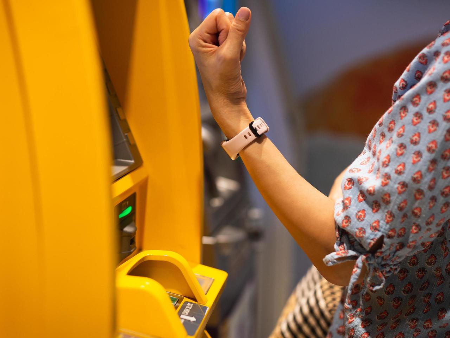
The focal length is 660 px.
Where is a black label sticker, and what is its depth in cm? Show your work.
Position in the image: (191, 316)
Endpoints: (190, 334), (192, 301)
Size in the image = √((192 - 190)² + (334 - 301)²) = 33 px
Real size ≈ 4.1 cm
Depth = focal length × real size / size in the image = 660 × 4.1 / 33 = 82.0 cm
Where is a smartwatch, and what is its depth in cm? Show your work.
Position in the image: (244, 137)
Endpoints: (226, 152), (265, 122)
Size in the image = √((265 - 226)² + (152 - 122)²) = 49 px
Real size ≈ 6.2 cm
Depth = focal length × real size / size in the image = 660 × 6.2 / 49 = 83.5 cm
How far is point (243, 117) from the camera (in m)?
0.85
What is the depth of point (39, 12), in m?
0.68
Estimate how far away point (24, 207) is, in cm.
70.7
